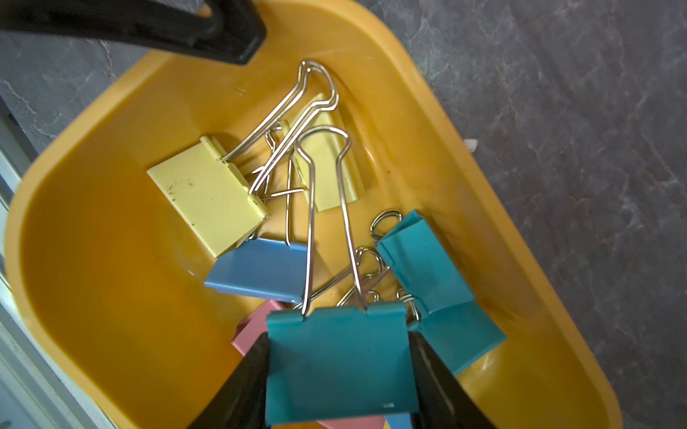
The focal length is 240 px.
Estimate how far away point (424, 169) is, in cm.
11.1
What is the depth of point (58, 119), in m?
0.140
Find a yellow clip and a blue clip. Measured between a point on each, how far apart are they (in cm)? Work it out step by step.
Yellow clip: at (204, 185), depth ≈ 12.8 cm
Blue clip: at (411, 249), depth ≈ 13.4 cm
Gap across the image ≈ 11.7 cm
Depth gap = 13.4 - 12.8 = 0.6 cm
Distance = √(gap across the image² + depth gap²) = √(11.7² + 0.6²) = 11.7 cm
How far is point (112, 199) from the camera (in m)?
0.116
